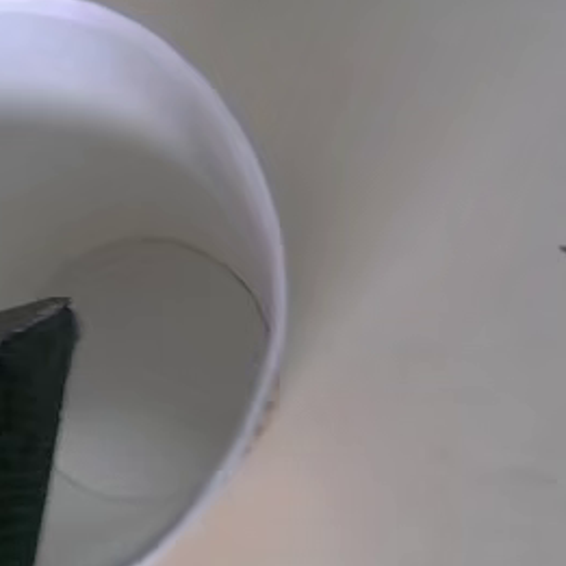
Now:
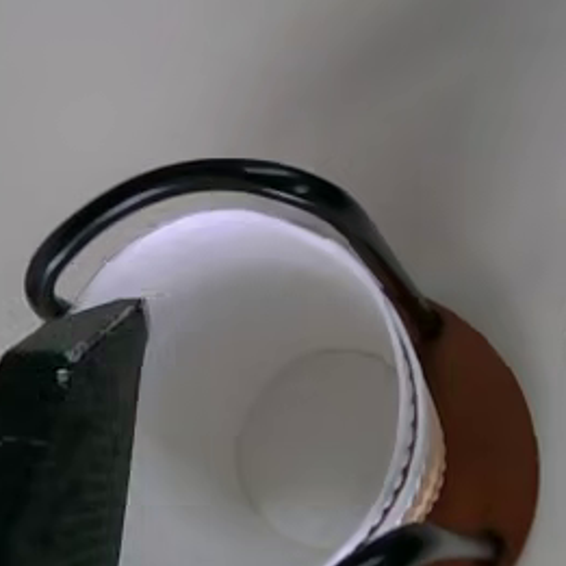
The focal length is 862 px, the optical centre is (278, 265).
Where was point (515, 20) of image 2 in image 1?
out of view
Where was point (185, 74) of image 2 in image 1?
out of view
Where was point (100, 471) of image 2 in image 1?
on the gripper
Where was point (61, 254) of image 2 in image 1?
moved
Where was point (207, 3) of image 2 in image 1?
out of view
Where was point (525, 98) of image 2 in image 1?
out of view
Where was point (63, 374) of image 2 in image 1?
on the gripper
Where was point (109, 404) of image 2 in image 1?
on the gripper
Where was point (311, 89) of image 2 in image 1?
out of view
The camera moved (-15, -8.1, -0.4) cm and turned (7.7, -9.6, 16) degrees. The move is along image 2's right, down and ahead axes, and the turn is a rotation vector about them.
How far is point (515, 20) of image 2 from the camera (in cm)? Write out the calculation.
In image 1: out of view, so can't triangulate
Depth by eye ~ 26.3 cm
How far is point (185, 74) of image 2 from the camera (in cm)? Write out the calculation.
In image 1: out of view, so can't triangulate
Depth by eye ~ 29.5 cm
